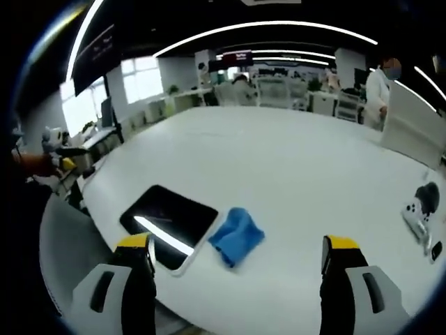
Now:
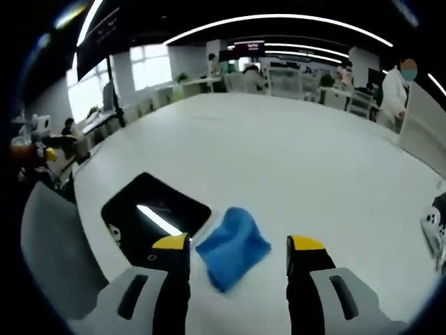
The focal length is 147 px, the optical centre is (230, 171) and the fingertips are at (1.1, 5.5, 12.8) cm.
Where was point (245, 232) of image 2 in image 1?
[244, 225]
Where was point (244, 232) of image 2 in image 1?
[243, 224]
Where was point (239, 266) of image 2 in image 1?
[242, 247]
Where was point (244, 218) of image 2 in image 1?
[243, 215]
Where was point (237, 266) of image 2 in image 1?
[240, 248]
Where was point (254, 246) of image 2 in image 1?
[251, 234]
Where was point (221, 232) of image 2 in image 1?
[227, 225]
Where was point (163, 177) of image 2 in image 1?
[173, 188]
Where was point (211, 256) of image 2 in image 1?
[221, 242]
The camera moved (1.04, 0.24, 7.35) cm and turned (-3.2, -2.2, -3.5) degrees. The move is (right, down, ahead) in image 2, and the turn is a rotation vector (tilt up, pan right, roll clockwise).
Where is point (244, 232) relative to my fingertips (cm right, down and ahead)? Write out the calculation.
Same point in image 1: (243, 224)
Lens distortion: small
Corrected for the turn = (243, 224) rotated by (3.2, 2.2, 3.5) degrees = (245, 216)
Shift in y = 216 - 232 = -16 px
Pixels from centre = 216 - 171 = 45 px
Depth = (focal length * move down - pixels from centre * move ahead) / shift = (147 * 0.24 - 45 * 7.35) / (-16) = (35.28 - 330.75) / (-16) = -295.47 / (-16) = 18.5 cm
Right of the camera ~ 1.8 cm
Down from the camera ~ 8.2 cm
From the fingertips = (right, down, depth) - fingertips = (1.8, 8.2, 18.5) - (1.1, 5.5, 12.8) = (0.7, 2.7, 5.7) cm
Between the fingers? no
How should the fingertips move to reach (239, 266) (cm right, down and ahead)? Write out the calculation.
Same point in image 1: (242, 247)
Lens distortion: too large to triangulate
Depth by eye ~ 14.3 cm
Right of the camera ~ 1.0 cm
Down from the camera ~ 10.9 cm
From the fingertips = (right, down, depth) - fingertips = (1.0, 10.9, 14.3) - (1.1, 5.5, 12.8) = (-0.1, 5.4, 1.5) cm
Between the fingers? no
